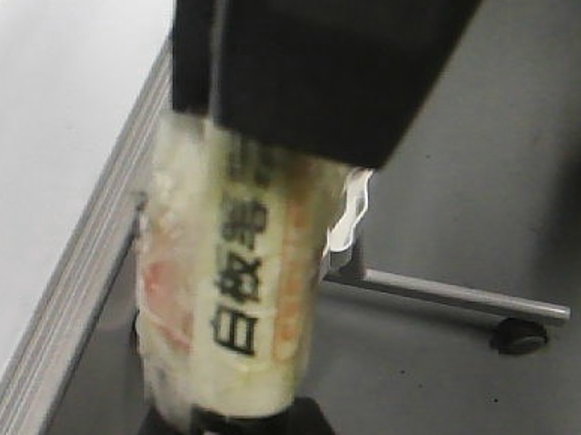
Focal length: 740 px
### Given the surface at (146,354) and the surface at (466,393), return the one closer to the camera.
the surface at (146,354)

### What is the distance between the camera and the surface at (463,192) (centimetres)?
about 152 centimeters

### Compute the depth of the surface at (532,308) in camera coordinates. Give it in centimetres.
about 135 centimeters

